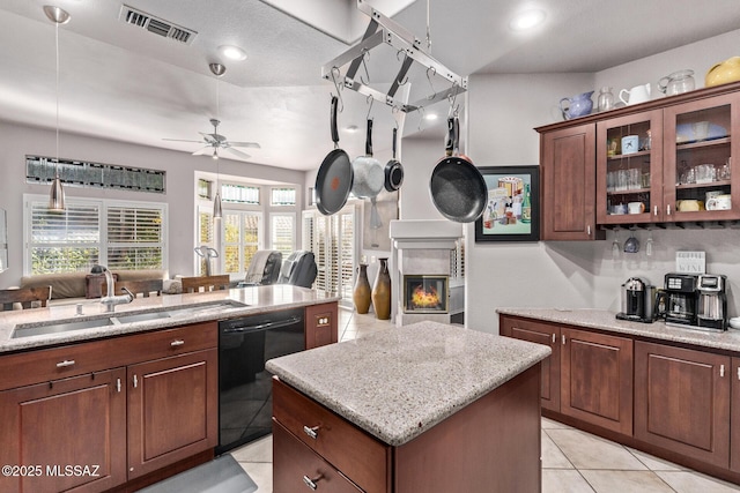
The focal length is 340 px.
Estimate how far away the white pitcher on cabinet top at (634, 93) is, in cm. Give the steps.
Opposite edges: (619, 98), (651, 91)
Actual size ≈ 23.4 cm
Size in pixels = √((651 − 619)² + (98 − 91)²) = 33 px
Depth = focal length × actual size / size in pixels = 340 × 23.4 / 33 = 241.1 cm
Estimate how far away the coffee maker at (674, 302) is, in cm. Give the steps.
Opposite edges: (677, 272), (677, 323)
Actual size ≈ 33.7 cm
Size in pixels = 323 − 272 = 51 px
Depth = focal length × actual size / size in pixels = 340 × 33.7 / 51 = 224.7 cm
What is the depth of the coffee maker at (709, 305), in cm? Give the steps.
Opposite edges: (712, 274), (712, 328)
Actual size ≈ 34.0 cm
Size in pixels = 328 − 274 = 54 px
Depth = focal length × actual size / size in pixels = 340 × 34.0 / 54 = 214.1 cm
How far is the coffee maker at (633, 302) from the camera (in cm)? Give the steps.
Opposite edges: (636, 276), (636, 321)
Actual size ≈ 31.4 cm
Size in pixels = 321 − 276 = 45 px
Depth = focal length × actual size / size in pixels = 340 × 31.4 / 45 = 237.2 cm
